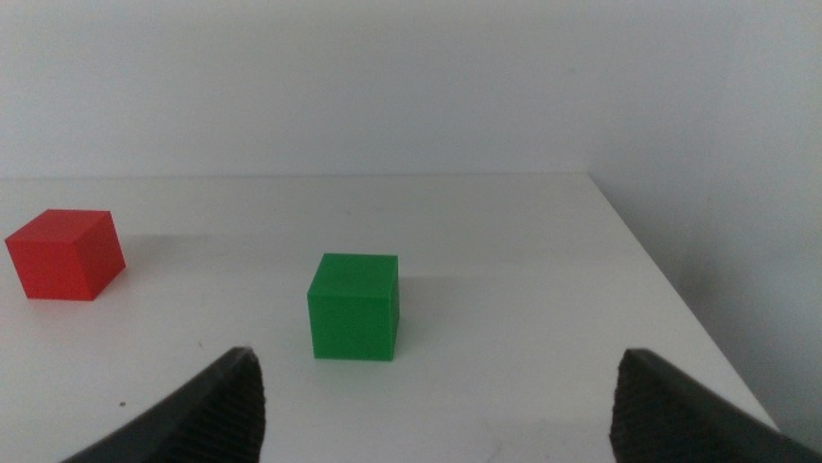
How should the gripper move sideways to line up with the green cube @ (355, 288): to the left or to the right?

Left

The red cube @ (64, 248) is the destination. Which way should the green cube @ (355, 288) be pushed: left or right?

Left

